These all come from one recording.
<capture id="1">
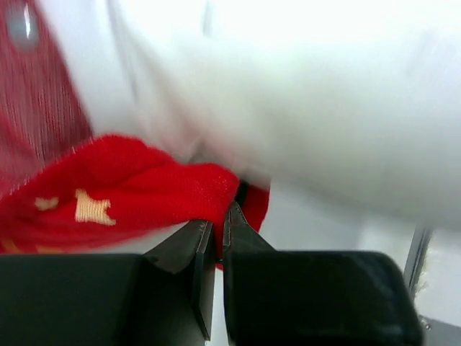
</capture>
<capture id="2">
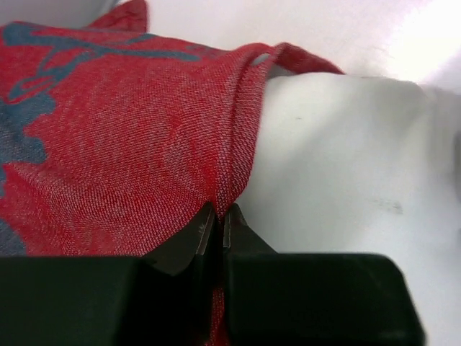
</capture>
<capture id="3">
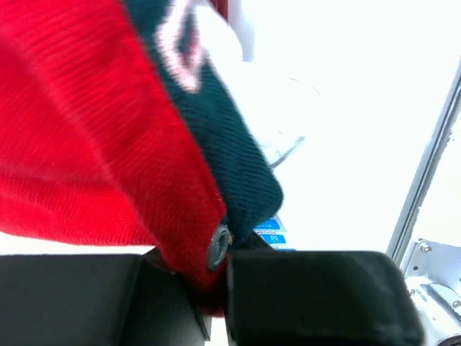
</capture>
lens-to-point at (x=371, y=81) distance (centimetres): 32.0
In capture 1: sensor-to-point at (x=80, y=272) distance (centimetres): 3.3
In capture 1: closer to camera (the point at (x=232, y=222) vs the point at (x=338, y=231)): point at (x=232, y=222)
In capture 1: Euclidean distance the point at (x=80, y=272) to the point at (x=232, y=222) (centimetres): 8.2
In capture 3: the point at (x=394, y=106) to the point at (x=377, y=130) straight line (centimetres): 3.2
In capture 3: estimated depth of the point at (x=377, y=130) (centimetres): 33.1
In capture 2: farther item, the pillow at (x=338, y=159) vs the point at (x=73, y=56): point at (x=73, y=56)
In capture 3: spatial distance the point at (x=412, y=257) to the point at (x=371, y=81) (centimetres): 22.6
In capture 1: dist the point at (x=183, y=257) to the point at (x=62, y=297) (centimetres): 4.7
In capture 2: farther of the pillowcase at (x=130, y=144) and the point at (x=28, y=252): point at (x=28, y=252)
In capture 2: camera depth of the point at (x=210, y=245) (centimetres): 10.0
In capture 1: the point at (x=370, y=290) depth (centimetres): 3.1
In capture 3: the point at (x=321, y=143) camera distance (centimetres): 34.0
